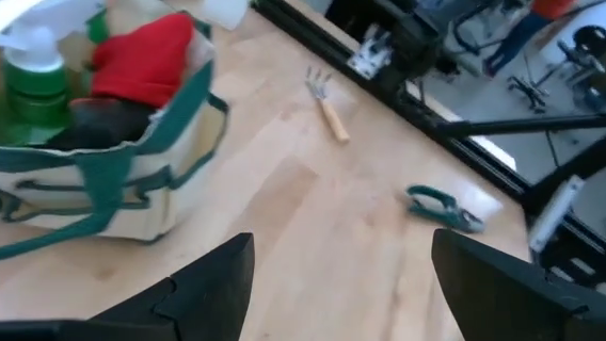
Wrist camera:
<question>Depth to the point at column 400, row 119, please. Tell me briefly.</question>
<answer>Depth: 64 cm.</answer>
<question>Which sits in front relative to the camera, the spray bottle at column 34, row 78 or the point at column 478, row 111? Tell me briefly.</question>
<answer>Should be the spray bottle at column 34, row 78.</answer>
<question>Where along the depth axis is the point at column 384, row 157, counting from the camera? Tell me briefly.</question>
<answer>Roughly 54 cm.</answer>
